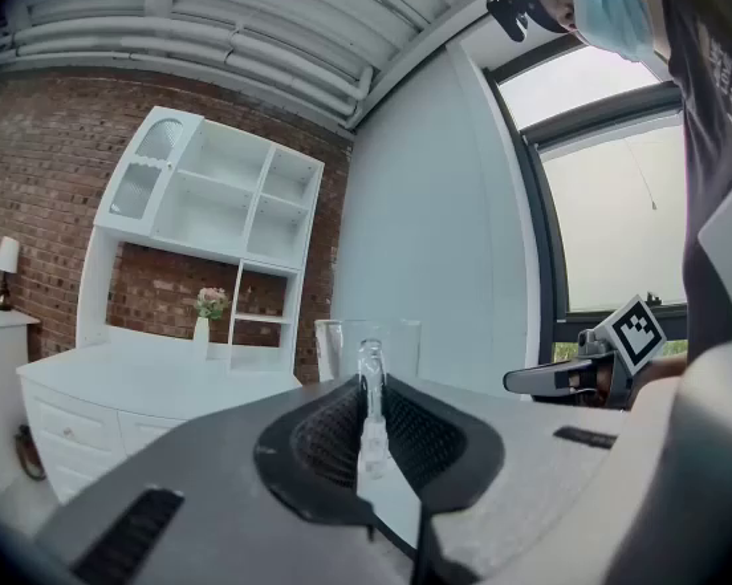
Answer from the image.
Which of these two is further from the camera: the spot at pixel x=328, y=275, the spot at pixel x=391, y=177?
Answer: spot at pixel x=328, y=275
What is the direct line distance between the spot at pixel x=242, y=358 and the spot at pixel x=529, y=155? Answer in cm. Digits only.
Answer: 170.2
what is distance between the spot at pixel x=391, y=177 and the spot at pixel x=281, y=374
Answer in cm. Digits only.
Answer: 118.2
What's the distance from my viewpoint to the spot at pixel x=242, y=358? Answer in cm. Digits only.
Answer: 93.6
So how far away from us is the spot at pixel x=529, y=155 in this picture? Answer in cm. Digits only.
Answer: 62.0
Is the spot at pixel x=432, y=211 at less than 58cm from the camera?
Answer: nope
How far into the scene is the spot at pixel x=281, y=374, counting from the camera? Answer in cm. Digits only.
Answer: 87.3
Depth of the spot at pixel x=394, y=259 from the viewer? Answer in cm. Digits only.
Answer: 91.8
